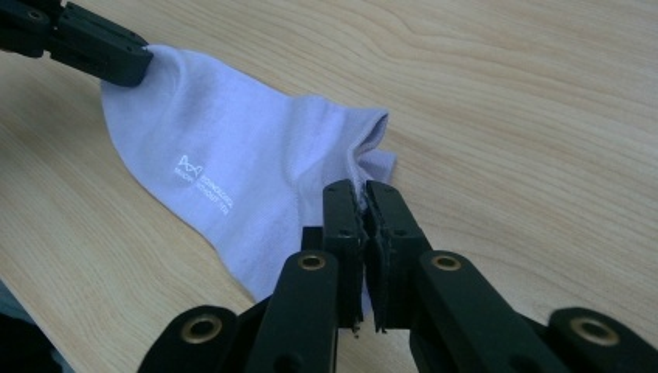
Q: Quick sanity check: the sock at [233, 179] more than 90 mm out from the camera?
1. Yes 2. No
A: 1
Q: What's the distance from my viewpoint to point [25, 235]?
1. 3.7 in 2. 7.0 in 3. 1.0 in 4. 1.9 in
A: 2
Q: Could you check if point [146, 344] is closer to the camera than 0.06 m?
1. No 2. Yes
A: 1
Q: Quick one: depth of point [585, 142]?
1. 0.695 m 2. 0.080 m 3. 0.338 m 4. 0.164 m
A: 4
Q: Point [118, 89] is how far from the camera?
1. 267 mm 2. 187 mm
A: 2
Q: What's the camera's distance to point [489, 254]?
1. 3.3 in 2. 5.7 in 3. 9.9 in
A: 2
